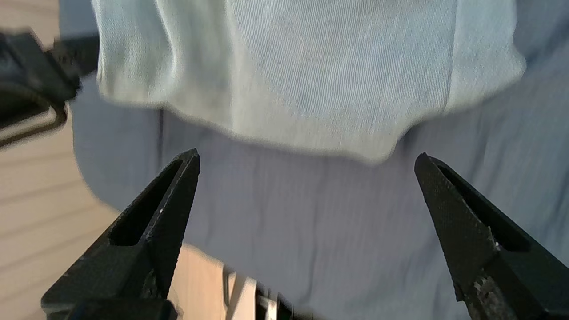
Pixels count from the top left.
real distance point column 425, row 302 to point column 187, row 195:
0.239 meters.
3D distance between point column 139, row 23 and point column 117, row 270:
0.216 meters.
farthest of point column 187, row 195 and point column 425, row 302:
Point column 425, row 302.
farther object (point column 308, row 208 | point column 139, row 23):
Point column 308, row 208.
point column 19, row 218 distance from viewpoint:
0.959 meters.
how much farther point column 270, row 114 is than point column 117, row 270:
0.174 meters.
